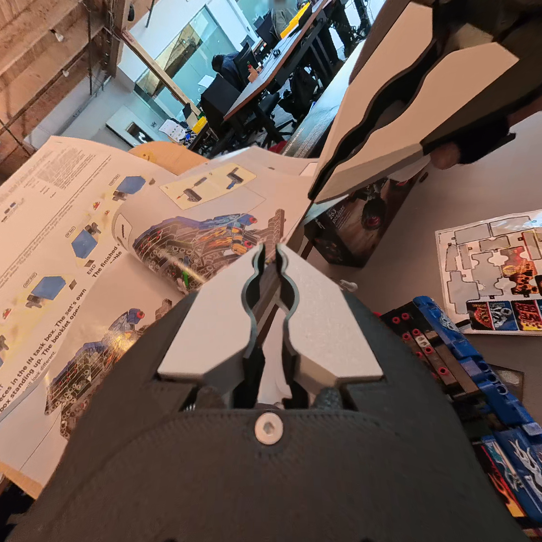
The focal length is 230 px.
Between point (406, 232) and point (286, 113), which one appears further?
point (286, 113)

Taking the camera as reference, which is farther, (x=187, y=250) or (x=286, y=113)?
(x=286, y=113)

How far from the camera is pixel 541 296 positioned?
0.701 feet

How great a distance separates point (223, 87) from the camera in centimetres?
281.3

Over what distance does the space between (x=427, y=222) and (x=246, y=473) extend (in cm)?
38.2

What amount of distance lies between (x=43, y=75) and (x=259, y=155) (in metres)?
7.20

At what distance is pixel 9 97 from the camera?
4.26m

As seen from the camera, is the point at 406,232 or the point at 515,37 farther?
the point at 406,232

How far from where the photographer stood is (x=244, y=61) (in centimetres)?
333.4

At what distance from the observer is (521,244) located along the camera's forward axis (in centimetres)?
24.3

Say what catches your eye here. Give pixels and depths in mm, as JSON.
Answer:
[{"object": "sticker sheet", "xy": [492, 264], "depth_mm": 251}, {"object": "instruction booklet", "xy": [190, 234], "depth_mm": 174}, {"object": "Lego box", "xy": [352, 228], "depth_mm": 318}]

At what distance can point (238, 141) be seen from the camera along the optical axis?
3.55m

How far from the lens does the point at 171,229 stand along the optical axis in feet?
0.59

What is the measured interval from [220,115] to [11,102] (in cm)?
469.0

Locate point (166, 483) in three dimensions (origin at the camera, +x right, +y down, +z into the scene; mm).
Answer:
(-19, 39, 42)

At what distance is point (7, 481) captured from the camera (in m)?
1.15

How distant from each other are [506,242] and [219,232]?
1.017ft

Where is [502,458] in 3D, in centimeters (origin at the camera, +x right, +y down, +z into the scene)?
(14.4, 11.7, 14.2)
